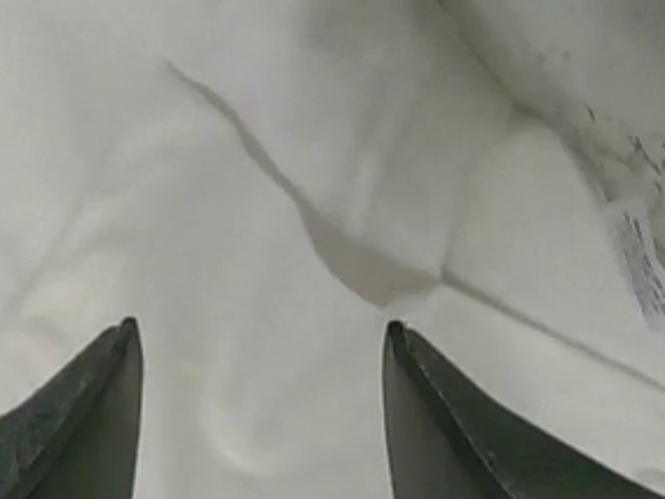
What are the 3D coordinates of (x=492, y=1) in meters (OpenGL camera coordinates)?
(0.041, 0.065, -0.239)

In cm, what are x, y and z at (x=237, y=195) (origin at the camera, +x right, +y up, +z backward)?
(-2.7, 1.5, -26.0)

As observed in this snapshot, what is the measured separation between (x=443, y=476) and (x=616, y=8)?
16.9cm

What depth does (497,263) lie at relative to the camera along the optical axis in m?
0.245

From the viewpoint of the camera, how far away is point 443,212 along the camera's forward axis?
24.7 centimetres

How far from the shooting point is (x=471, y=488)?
88mm

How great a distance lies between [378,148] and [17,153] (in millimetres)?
112

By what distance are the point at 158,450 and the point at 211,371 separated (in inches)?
1.20

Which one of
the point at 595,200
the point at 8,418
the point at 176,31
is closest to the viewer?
the point at 8,418

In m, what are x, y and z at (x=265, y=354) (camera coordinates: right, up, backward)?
(-0.019, -0.030, -0.263)

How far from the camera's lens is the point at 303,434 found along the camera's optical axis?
0.262 m

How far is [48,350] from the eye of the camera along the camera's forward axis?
10.97 inches

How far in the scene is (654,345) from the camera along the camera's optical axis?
239 millimetres

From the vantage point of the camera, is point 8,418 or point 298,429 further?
point 298,429

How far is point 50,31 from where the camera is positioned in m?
0.268

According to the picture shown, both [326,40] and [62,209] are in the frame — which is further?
[62,209]

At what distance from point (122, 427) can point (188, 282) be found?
139 mm

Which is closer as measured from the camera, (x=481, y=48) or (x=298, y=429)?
(x=481, y=48)

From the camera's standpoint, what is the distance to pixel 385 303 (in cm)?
25.3

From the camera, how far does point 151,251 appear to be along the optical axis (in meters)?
0.268

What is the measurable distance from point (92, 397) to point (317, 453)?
0.160m

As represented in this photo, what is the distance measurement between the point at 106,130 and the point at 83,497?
0.598ft

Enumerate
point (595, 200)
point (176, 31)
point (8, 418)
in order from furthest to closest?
point (176, 31) > point (595, 200) > point (8, 418)
